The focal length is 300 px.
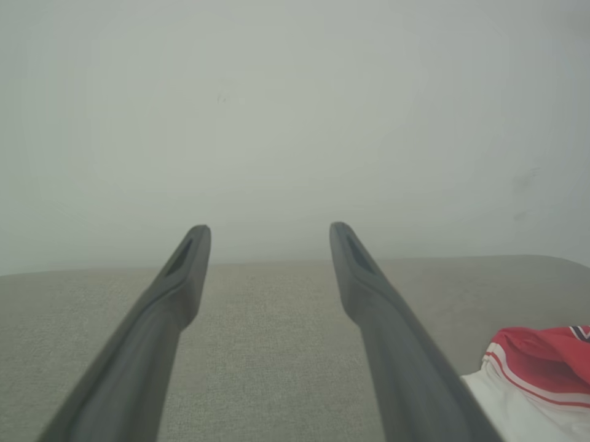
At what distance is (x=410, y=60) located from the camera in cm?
58.6

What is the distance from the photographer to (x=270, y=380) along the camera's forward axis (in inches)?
10.82

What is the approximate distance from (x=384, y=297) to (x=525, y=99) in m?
0.822

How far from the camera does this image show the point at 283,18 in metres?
0.518

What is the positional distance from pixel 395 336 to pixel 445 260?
54.8 cm

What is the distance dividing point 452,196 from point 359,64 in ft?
1.237

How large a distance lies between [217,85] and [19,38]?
0.333 meters

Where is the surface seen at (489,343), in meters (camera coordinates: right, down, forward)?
(0.218, 0.138, 0.341)

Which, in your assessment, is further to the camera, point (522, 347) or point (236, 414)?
point (522, 347)

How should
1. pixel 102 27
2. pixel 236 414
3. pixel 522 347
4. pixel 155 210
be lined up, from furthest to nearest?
pixel 155 210 → pixel 102 27 → pixel 522 347 → pixel 236 414

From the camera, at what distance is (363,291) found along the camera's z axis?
0.078m

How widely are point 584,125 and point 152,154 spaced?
0.999 m

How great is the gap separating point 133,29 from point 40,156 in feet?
0.943

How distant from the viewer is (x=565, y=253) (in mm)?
860

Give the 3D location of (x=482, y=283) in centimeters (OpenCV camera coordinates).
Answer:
(28.8, 9.6, 47.0)

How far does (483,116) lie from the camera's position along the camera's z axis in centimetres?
65.9

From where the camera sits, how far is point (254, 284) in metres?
0.425

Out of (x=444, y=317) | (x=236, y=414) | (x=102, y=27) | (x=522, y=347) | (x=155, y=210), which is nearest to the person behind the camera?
(x=236, y=414)

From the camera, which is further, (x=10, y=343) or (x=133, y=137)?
(x=133, y=137)

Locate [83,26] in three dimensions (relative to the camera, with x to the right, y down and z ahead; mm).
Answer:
(-354, -327, 463)

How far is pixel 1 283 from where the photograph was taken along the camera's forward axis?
0.396 meters

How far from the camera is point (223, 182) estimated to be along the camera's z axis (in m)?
0.602

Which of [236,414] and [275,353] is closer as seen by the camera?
[236,414]
